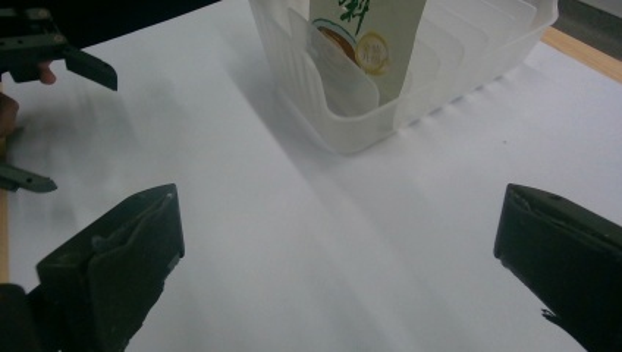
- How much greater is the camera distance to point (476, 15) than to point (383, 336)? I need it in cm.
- 11.1 cm
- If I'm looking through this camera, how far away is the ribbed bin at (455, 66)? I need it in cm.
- 23.6 cm
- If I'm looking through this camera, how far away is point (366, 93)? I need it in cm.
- 23.8 cm
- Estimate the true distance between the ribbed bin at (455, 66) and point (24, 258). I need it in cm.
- 34.8 cm
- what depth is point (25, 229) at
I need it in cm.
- 24.5 cm
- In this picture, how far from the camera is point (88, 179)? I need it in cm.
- 26.7 cm
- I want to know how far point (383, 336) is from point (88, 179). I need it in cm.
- 26.0 cm
